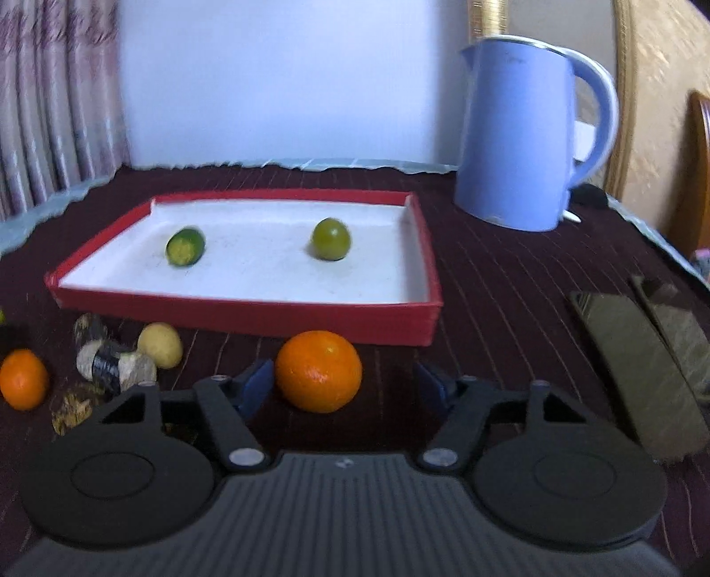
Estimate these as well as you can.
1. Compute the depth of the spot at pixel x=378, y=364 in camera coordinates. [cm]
18.8 centimetres.
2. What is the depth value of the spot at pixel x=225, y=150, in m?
0.959 metres.
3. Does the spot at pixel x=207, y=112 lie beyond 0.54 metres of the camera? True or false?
True.
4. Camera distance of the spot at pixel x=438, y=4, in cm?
57.5 centimetres.
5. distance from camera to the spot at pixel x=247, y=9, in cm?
68.8 centimetres.
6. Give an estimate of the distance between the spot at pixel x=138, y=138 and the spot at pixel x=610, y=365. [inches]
56.2 inches.
